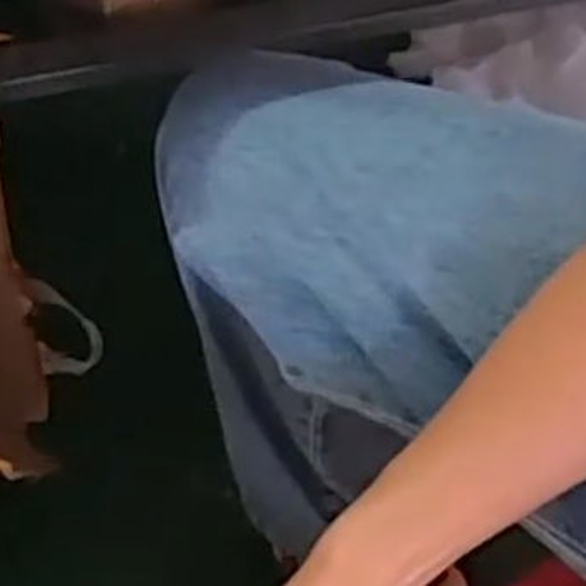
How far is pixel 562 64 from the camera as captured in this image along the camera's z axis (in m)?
1.128

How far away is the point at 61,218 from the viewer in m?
1.086

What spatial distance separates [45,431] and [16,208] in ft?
0.794

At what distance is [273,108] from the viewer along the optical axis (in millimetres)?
514

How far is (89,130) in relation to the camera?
109.1cm

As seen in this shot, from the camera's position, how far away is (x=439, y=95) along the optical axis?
1.696 feet

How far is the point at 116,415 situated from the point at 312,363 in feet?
1.756

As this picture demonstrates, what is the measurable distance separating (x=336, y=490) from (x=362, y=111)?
0.309 metres

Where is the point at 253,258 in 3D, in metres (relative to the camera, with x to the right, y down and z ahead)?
(-0.021, -0.018, 0.534)

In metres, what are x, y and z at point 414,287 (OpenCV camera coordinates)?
(0.056, -0.004, 0.495)

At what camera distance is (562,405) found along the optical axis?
43.1 centimetres

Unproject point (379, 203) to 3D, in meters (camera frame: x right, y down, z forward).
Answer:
(0.040, -0.044, 0.493)

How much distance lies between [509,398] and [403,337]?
0.075 m

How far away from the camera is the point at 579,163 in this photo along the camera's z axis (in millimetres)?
478

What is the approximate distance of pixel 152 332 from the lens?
1081 mm

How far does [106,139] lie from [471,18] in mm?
438

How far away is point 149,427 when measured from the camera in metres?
1.043
